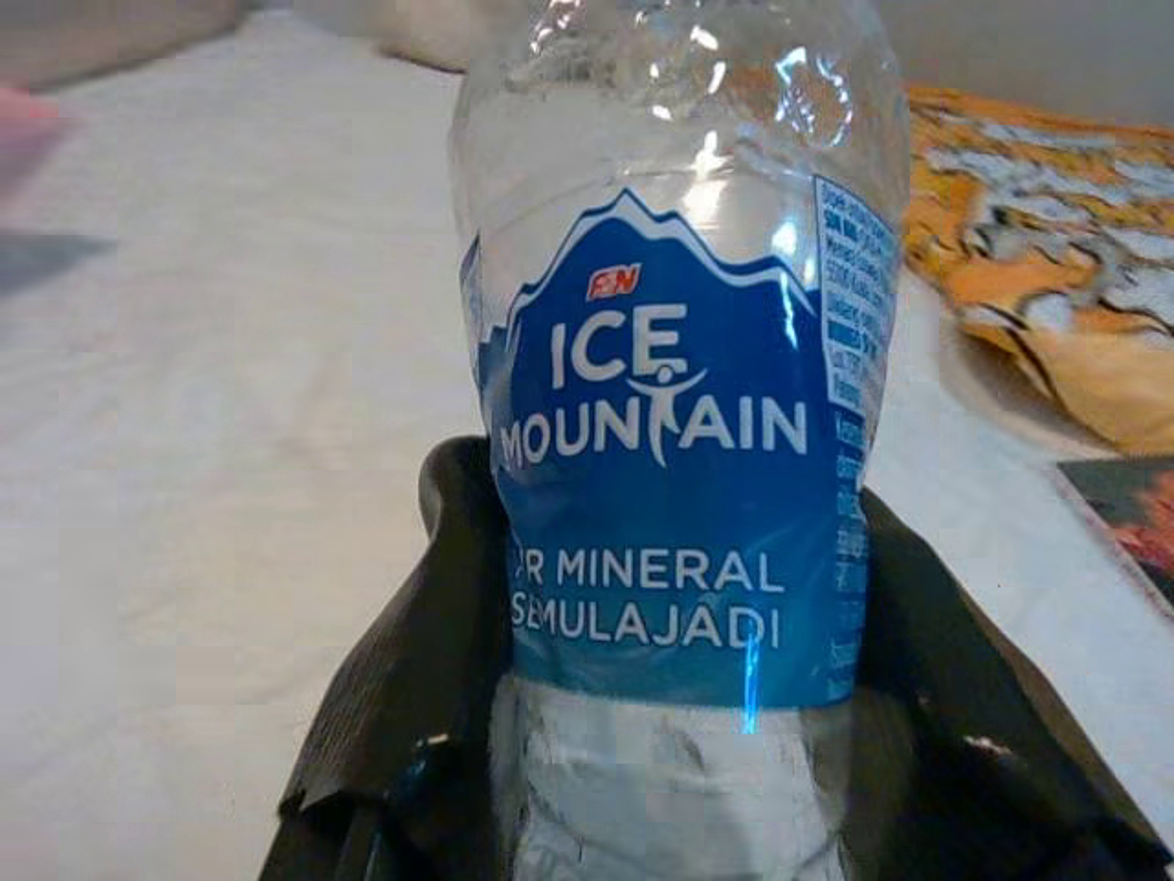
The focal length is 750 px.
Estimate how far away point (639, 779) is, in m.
0.062
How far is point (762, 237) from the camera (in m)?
0.067
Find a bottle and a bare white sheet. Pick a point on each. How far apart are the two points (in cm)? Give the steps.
Bottle: pixel (683, 169), depth ≈ 7.0 cm
Bare white sheet: pixel (233, 366), depth ≈ 38.7 cm
Difference in the image plane ≈ 19.8 cm
Depth difference = 38.7 - 7.0 = 31.7 cm
Straight-line distance = sqrt(difference in the image plane^2 + depth difference^2) = sqrt(19.8^2 + 31.7^2) = 37.4 cm
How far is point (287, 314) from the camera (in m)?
0.436
